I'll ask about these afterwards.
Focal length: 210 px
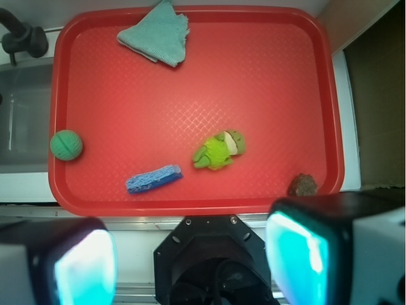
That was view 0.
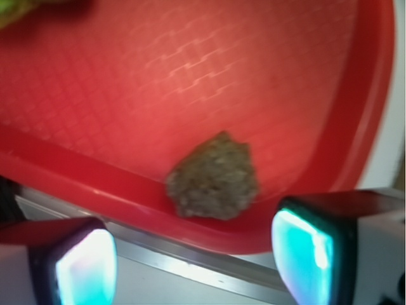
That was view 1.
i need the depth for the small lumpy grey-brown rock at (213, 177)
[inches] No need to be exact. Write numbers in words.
three inches
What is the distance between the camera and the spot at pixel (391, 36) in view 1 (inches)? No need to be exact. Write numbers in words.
four inches
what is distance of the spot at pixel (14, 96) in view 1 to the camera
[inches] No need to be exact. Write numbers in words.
four inches
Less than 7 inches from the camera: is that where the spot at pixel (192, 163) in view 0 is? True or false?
false
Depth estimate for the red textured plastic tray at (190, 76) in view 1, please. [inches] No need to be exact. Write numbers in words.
four inches
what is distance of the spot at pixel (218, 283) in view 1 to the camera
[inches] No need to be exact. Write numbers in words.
five inches
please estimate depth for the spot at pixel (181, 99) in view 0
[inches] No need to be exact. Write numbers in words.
twelve inches
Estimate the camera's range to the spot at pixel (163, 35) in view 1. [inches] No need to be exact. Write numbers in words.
four inches
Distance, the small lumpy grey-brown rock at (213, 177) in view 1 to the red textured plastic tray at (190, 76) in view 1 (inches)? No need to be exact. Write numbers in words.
two inches
